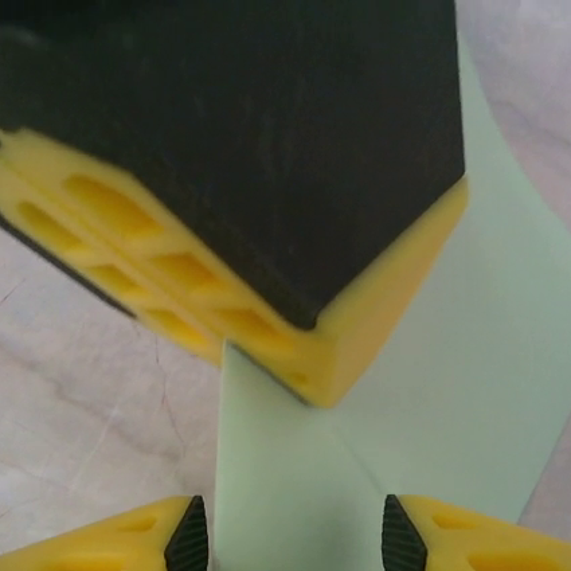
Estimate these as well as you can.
Centering the tool tip on the pale green paper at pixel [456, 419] calls for a sideways translation of 4.0 centimeters right.
Projected onto the approach axis, the distance from the fingertips to the pale green paper comes to 3.8 centimeters.
